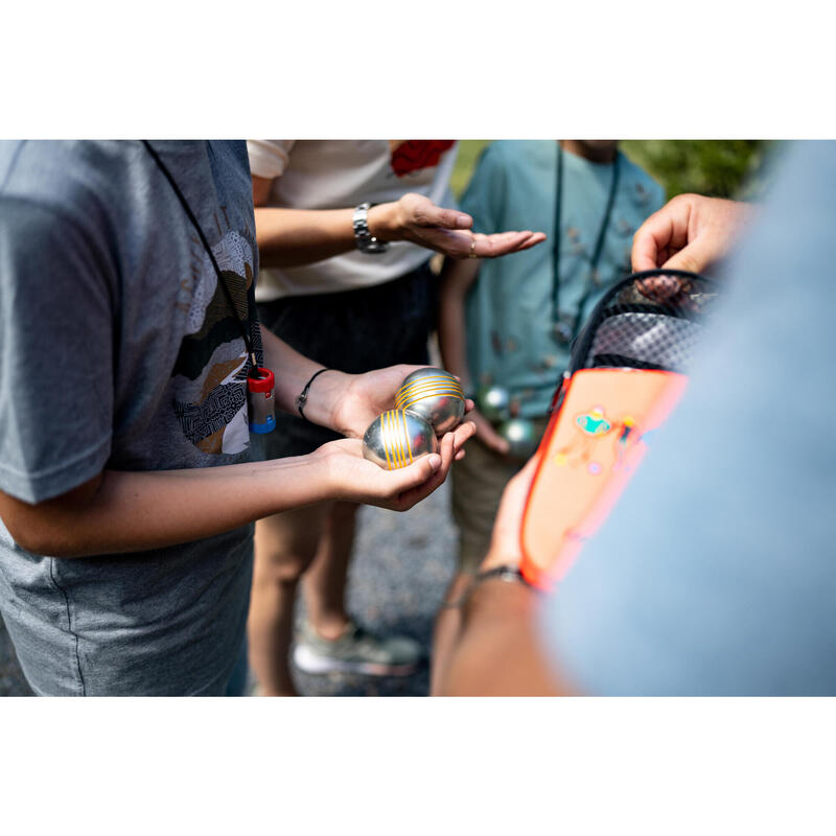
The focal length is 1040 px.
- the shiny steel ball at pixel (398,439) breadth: 0.07 m
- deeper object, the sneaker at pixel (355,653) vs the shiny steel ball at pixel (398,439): the sneaker
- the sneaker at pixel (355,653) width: 0.08 m
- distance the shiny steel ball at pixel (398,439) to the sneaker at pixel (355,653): 0.94 m
